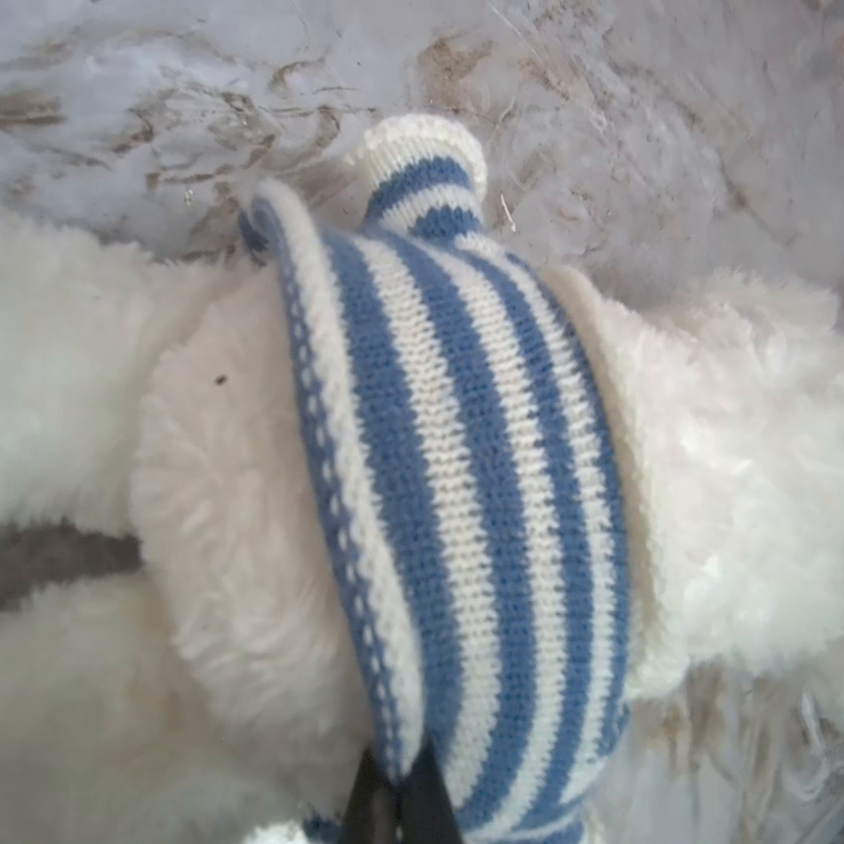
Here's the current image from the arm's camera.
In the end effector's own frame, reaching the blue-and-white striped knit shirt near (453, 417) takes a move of 1.0 cm right, 5.8 cm up and 1.7 cm forward.
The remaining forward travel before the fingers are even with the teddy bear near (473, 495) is 1.1 cm.
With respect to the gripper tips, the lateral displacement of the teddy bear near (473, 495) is 1.4 cm right.
